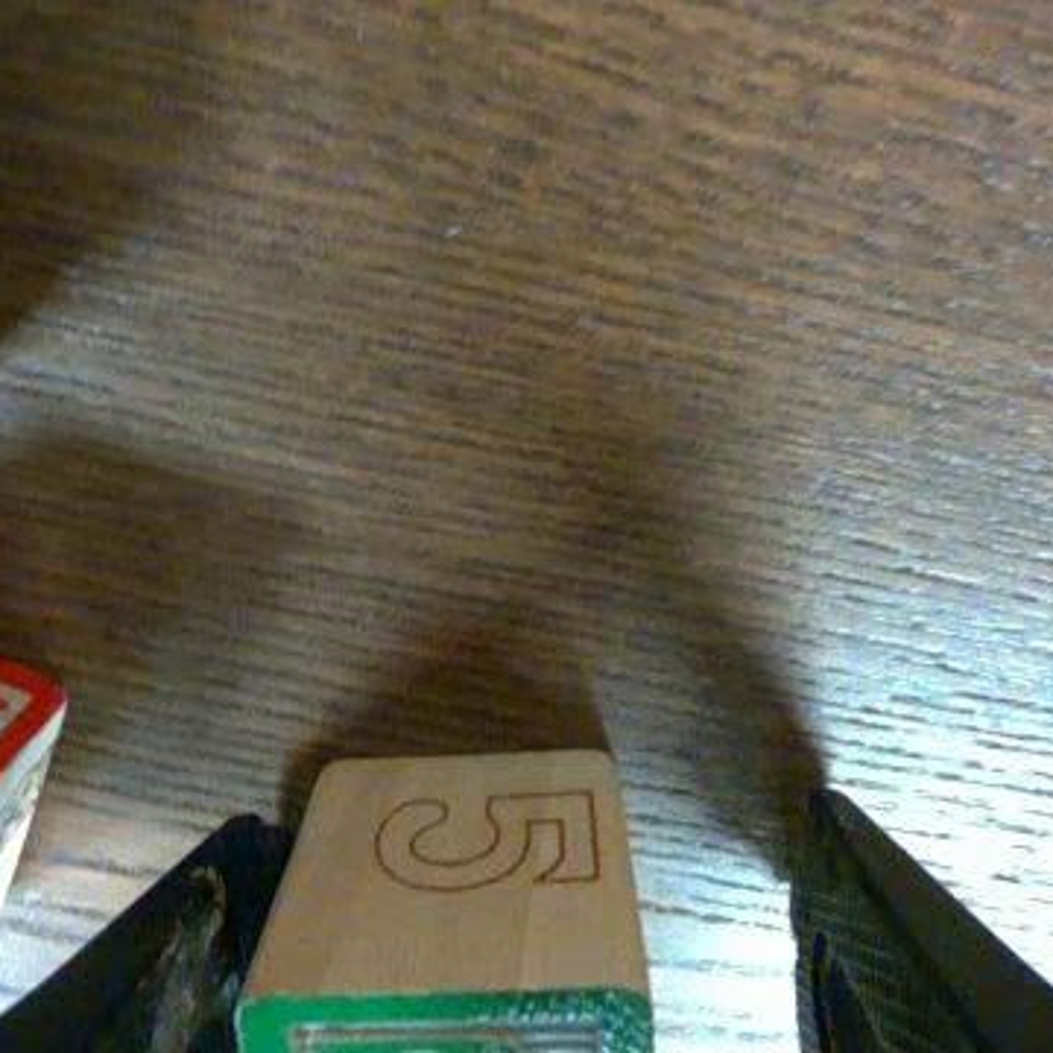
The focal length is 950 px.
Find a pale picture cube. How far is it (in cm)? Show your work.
Location: (454, 940)
Edges: (276, 902), (636, 902)
Size in pixels = 636 - 276 = 360 px
Real size ≈ 2.9 cm
Depth = focal length * real size / size in pixels = 950 * 2.9 / 360 = 7.7 cm
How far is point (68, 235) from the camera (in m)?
0.080
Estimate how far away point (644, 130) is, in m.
0.076
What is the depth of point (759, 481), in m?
0.086
